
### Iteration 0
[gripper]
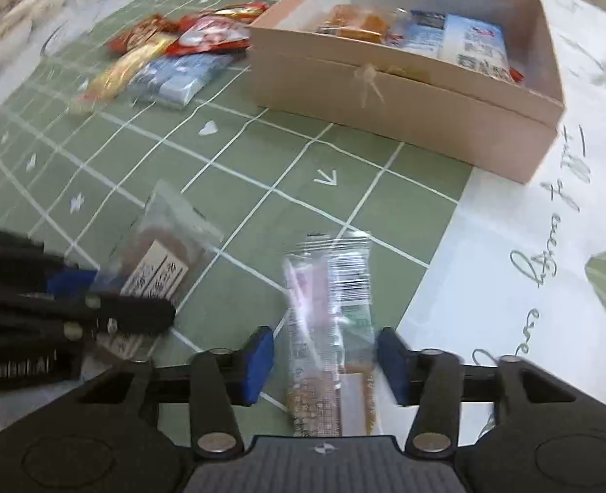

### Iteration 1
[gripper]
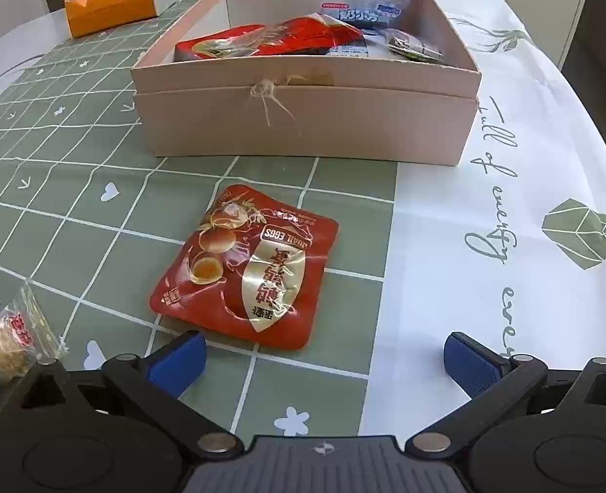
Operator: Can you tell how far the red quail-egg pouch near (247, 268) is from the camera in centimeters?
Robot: 15.3 cm
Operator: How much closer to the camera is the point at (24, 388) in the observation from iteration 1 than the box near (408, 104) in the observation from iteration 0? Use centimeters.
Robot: 13.6 cm
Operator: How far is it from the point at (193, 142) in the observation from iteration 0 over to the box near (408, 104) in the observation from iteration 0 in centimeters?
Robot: 14.4 cm
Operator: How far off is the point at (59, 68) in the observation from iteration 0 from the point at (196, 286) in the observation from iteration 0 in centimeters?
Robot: 38.6 cm
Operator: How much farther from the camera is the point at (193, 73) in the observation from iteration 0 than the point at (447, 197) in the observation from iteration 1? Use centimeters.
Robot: 7.2 cm
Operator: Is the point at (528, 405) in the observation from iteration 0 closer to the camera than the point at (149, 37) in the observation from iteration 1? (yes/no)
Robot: Yes
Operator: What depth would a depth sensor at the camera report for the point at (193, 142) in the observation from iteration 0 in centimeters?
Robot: 23.7 cm
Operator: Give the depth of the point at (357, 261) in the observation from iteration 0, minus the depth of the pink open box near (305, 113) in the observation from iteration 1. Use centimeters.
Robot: -4.5 cm
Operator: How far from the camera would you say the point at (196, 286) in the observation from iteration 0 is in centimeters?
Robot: 18.4 cm
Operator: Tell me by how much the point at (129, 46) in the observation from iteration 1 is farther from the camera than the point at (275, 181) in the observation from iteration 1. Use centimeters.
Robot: 15.3 cm
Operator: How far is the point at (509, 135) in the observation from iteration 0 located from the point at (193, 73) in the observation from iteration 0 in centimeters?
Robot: 23.8 cm
